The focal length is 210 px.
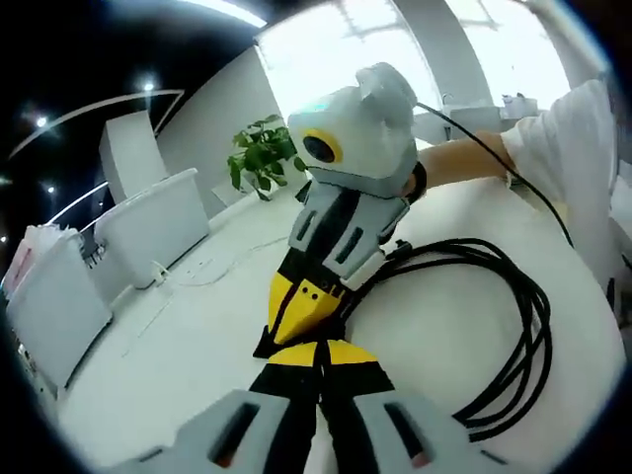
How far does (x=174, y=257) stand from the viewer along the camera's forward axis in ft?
1.725

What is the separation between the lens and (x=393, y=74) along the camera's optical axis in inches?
3.51

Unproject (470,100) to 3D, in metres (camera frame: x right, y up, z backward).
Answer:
(1.545, 1.472, -1.382)

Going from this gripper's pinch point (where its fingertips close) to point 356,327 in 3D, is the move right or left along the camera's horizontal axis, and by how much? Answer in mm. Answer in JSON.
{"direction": "right", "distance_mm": 28}

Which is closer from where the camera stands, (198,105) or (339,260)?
(339,260)

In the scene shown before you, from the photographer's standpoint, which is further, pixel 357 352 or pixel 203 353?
pixel 203 353

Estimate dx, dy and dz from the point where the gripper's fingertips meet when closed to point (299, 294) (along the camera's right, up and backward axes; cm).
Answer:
(-1.4, 1.3, -1.5)

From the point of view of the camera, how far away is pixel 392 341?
0.409ft

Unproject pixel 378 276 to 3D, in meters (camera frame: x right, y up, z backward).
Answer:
(0.051, -0.033, -0.184)

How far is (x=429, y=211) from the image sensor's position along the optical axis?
262 mm

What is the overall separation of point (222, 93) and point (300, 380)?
3361mm

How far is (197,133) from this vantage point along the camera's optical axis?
2613 millimetres

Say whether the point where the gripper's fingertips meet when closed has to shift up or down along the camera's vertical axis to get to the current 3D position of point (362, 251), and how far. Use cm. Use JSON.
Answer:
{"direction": "up", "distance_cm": 4.4}

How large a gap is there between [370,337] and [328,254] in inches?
2.65

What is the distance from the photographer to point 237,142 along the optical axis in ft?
2.413

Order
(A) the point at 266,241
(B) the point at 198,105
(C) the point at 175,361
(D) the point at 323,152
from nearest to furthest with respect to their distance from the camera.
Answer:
1. (D) the point at 323,152
2. (C) the point at 175,361
3. (A) the point at 266,241
4. (B) the point at 198,105

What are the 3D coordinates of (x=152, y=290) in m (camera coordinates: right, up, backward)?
(-0.440, -0.129, -0.391)

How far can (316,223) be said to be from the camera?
6.34 inches

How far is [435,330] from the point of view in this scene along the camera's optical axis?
11.7cm

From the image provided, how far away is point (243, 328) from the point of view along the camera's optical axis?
0.610 ft

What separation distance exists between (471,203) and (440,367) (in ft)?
0.778

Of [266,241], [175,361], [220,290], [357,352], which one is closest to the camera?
[357,352]

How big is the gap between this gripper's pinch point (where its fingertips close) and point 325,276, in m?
0.029

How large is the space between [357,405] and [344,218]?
0.430ft

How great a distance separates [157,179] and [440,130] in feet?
11.593

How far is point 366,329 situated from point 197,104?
3750 mm

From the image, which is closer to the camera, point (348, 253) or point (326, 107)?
point (326, 107)
